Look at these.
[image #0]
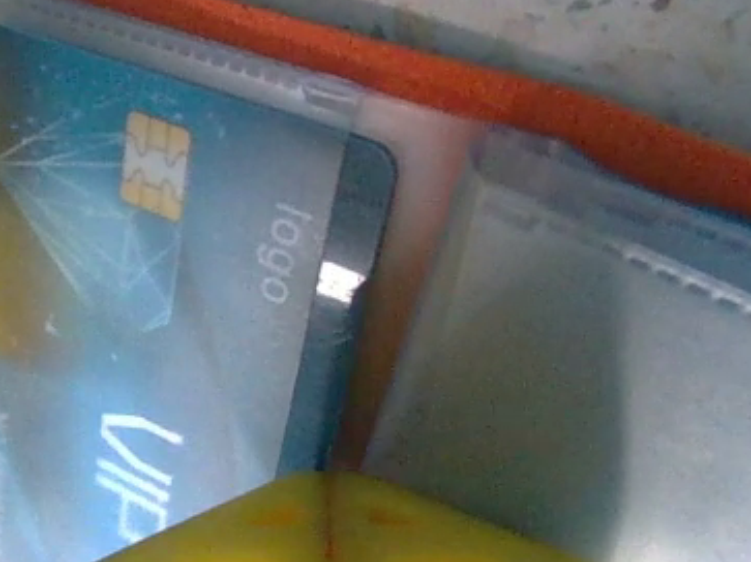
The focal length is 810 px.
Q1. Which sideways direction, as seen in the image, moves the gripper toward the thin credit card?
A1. left

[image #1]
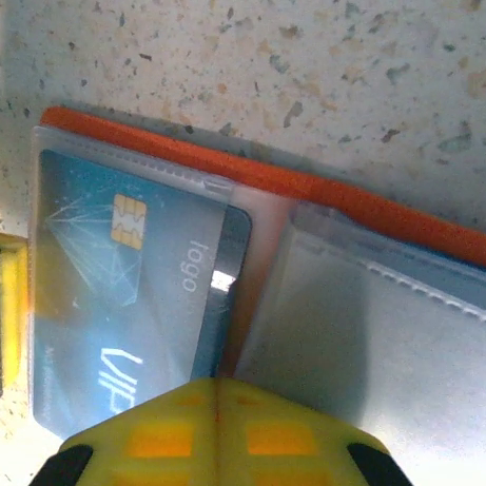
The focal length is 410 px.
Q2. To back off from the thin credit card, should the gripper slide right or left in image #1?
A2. right

